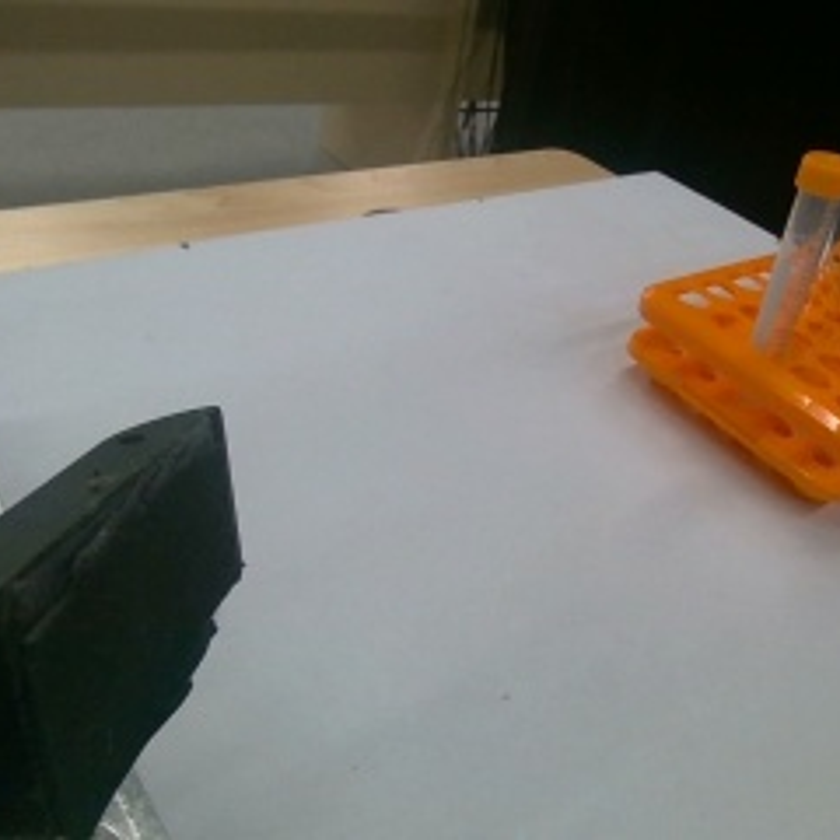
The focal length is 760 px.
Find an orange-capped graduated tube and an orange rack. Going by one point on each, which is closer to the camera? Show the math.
Orange-capped graduated tube: at (831, 169), depth ≈ 27.6 cm
Orange rack: at (789, 404), depth ≈ 30.5 cm
Depths: 27.6 < 30.5
Closer: orange-capped graduated tube
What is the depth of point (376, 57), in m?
1.673
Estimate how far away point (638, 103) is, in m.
1.385
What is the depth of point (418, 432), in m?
0.310
